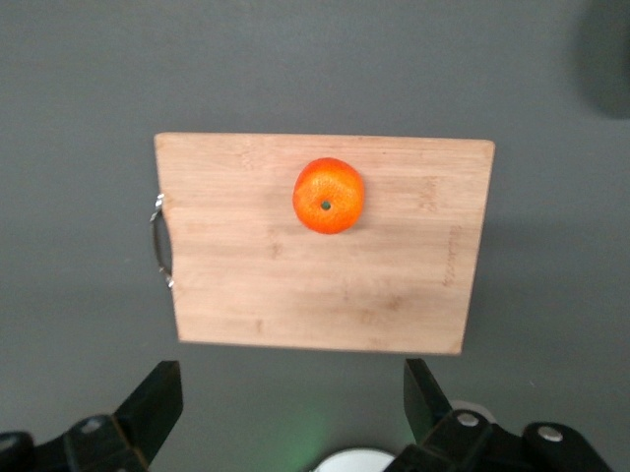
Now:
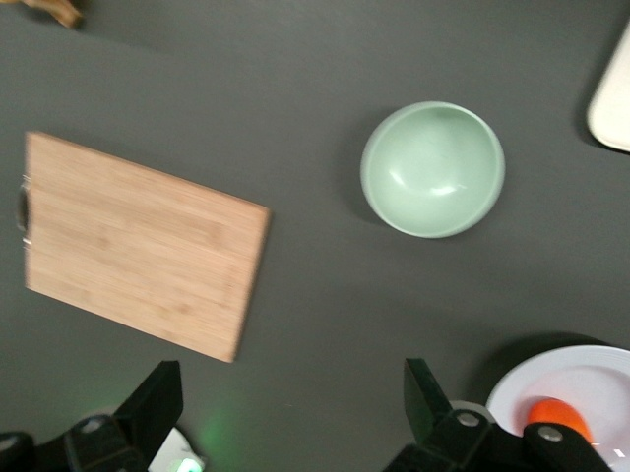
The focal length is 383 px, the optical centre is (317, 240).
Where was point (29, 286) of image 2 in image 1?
[181, 338]
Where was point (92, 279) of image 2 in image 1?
[264, 303]
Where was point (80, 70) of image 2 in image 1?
[209, 32]
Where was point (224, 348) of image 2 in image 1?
[454, 336]
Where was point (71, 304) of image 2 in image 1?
[240, 343]
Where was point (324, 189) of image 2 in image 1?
[559, 94]
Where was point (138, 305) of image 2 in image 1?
[331, 317]
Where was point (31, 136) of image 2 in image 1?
[161, 139]
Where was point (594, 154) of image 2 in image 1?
out of view
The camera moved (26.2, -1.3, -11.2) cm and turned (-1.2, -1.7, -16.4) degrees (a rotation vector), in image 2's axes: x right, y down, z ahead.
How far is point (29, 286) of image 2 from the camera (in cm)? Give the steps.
In image 1: (181, 338)
Lens distortion: small
Without the rotation = (181, 338) rotated by (1.2, 1.7, 16.4) degrees = (173, 289)
Shift in x = 173 - 29 = 144 px
Pixels from centre = 173 - 317 = -144 px
Depth = (focal length · move right - pixels from centre · move ahead) / shift = (383 · 26.2 - (-144) · (-11.2)) / 144 = (10034.6 - 1612.8) / 144 = 8421.8 / 144 = 58.5 cm
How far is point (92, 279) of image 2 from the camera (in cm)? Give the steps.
In image 1: (264, 303)
Lens distortion: small
Without the rotation = (264, 303) rotated by (1.2, 1.7, 16.4) degrees = (261, 279)
Shift in x = 261 - 92 = 169 px
Pixels from centre = 261 - 317 = -56 px
Depth = (focal length · move right - pixels from centre · move ahead) / shift = (383 · 26.2 - (-56) · (-11.2)) / 169 = (10034.6 - 627.2) / 169 = 9407.4 / 169 = 55.7 cm
